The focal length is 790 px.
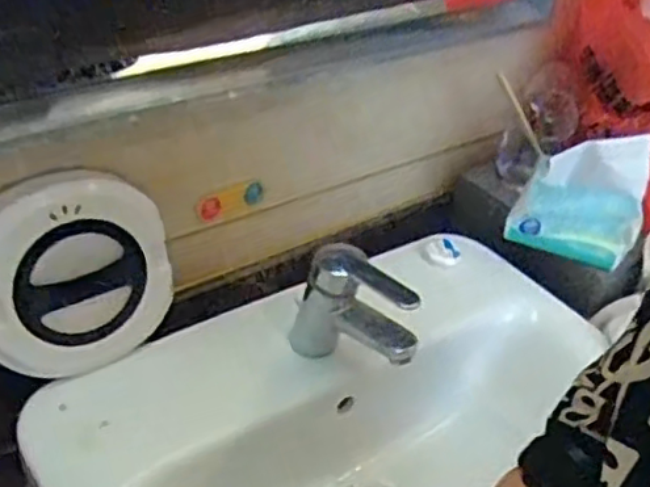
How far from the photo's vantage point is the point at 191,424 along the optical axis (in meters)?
0.66

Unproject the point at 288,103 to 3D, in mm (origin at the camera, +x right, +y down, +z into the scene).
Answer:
(-32, -125, 725)

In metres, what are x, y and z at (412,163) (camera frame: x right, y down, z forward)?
(0.102, -0.092, 0.922)

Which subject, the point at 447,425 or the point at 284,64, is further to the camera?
the point at 447,425

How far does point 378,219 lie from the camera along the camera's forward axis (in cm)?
93.8

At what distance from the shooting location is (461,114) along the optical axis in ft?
3.04

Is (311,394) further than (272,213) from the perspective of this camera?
No

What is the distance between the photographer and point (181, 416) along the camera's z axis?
2.200ft

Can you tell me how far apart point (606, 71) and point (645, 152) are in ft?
0.45

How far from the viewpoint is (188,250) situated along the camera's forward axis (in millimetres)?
778

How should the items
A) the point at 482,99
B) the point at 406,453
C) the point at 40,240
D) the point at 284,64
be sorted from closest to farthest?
the point at 40,240 → the point at 284,64 → the point at 406,453 → the point at 482,99

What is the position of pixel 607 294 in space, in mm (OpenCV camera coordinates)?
(310, 56, 852)

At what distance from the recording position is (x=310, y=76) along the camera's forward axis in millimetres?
721

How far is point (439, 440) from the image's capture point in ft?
2.59

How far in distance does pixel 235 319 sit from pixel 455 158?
363 millimetres

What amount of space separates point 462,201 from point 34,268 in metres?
0.52

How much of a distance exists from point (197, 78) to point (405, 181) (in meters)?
0.33

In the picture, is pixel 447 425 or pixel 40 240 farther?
pixel 447 425

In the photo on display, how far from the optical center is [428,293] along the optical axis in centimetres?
83.3

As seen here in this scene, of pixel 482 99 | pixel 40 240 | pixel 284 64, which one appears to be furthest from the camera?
pixel 482 99

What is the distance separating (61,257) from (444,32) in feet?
1.45

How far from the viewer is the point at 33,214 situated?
616 mm

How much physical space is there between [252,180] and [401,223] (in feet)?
0.83
